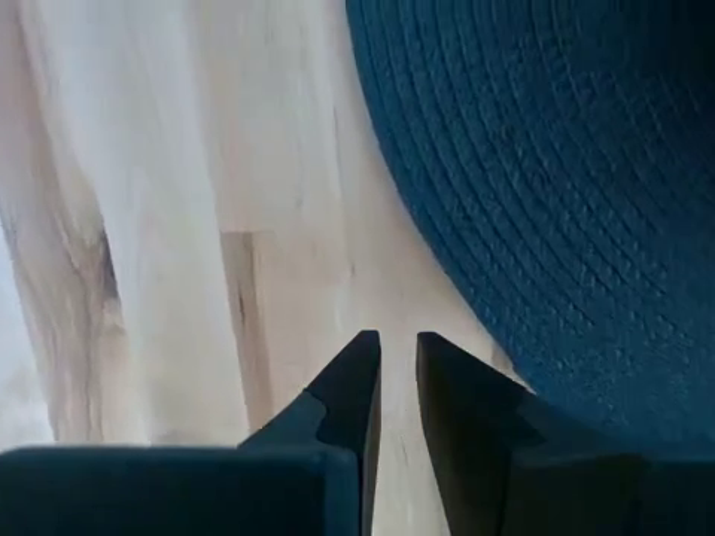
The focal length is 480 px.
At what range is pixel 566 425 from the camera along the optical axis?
65 mm

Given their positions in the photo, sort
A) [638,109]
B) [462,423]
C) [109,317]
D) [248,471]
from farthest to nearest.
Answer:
[109,317] → [638,109] → [462,423] → [248,471]

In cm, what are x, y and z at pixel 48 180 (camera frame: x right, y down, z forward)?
(-11.3, -3.2, 17.6)

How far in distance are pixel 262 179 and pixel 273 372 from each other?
0.226 feet

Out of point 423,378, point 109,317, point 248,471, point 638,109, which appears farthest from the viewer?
point 109,317

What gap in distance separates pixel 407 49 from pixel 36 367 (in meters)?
0.187

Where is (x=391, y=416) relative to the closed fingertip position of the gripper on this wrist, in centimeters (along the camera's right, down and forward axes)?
(0.1, 3.2, 6.0)

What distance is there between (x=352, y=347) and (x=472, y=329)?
2.89 inches

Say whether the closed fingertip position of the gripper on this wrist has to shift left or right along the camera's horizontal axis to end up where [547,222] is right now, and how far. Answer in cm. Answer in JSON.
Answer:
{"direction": "right", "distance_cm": 4.6}

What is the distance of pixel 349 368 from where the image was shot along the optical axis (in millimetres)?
83

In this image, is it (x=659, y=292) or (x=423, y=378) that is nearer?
(x=423, y=378)

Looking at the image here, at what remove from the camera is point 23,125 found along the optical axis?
174 millimetres

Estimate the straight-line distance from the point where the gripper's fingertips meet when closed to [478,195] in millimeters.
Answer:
61

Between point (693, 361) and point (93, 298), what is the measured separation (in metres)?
0.207

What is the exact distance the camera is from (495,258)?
149mm

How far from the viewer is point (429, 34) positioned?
0.140 meters

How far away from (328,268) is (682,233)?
0.350ft

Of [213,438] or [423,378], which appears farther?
[213,438]

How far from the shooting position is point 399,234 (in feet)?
0.507

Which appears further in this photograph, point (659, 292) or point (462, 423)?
point (659, 292)

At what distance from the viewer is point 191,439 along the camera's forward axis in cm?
18.8

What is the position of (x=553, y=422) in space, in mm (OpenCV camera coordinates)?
(27, 21, 66)

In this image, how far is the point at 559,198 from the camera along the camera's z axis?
142 mm

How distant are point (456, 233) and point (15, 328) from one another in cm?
17.7

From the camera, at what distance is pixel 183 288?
17.4 centimetres

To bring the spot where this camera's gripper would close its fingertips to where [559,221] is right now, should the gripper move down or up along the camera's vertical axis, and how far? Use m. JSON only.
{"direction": "up", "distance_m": 0.034}

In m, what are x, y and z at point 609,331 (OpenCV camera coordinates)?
(0.078, 0.020, 0.147)
